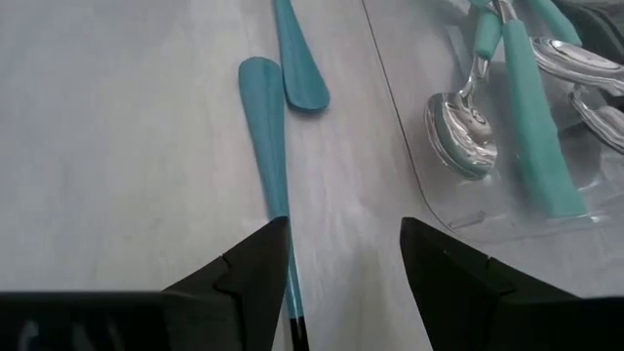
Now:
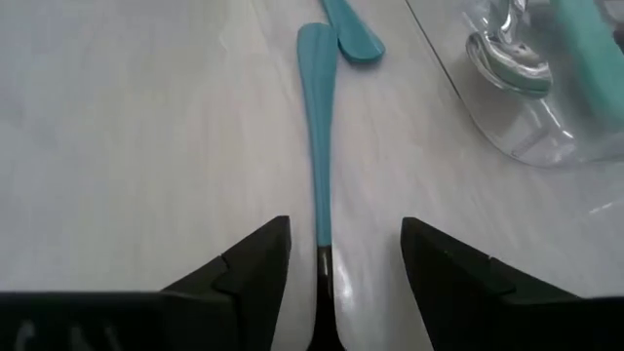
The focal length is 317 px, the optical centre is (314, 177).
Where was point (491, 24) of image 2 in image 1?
[453, 84]
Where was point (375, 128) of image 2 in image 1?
[326, 185]
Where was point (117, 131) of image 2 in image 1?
[44, 160]
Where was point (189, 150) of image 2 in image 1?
[126, 192]
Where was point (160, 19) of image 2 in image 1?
[111, 29]
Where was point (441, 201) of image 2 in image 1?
[377, 269]
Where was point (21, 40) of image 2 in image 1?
out of view
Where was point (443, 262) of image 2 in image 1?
on the gripper
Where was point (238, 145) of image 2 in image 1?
[181, 191]
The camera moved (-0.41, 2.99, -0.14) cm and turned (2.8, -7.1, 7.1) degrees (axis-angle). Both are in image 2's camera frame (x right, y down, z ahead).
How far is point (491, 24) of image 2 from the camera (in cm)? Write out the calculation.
Match in image 1: (453, 84)
Lens distortion: small
With the camera's turn undone = (453, 84) rotated by (-2.8, 7.1, -7.1) degrees = (488, 76)
Parallax in y = 76 − 24 = 52 px
Pixels from centre = 76 − 177 = -101 px
Depth = (focal length × move down − pixels from centre × move ahead) / parallax = (317 × 2.99 − (-101) × (-0.14)) / 52 = (947.83 − 14.14) / 52 = 933.69 / 52 = 18.0 cm
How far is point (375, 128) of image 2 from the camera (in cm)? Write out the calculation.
Match in image 1: (326, 185)
Lens distortion: small
With the camera's turn undone = (326, 185) rotated by (-2.8, 7.1, -7.1) degrees = (368, 197)
Parallax in y = 197 − 128 = 69 px
Pixels from centre = 197 − 177 = 20 px
Depth = (focal length × move down − pixels from centre × move ahead) / parallax = (317 × 2.99 − 20 × (-0.14)) / 69 = (947.83 − (-2.8)) / 69 = 950.63 / 69 = 13.8 cm
